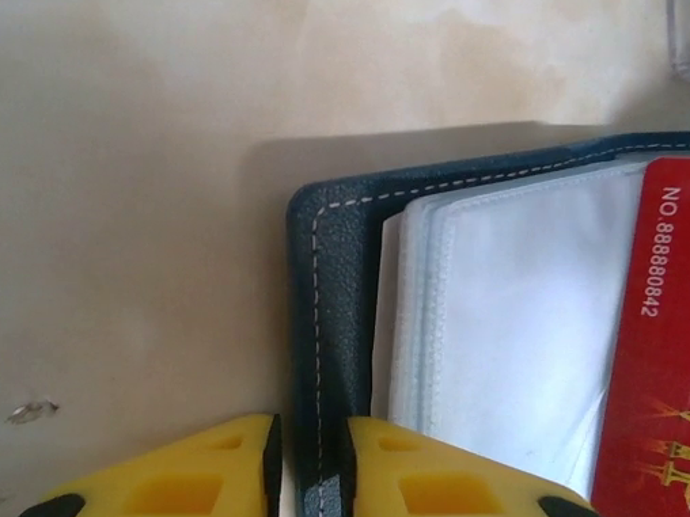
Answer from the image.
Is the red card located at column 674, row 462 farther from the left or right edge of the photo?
left
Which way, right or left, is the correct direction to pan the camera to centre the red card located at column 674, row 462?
right
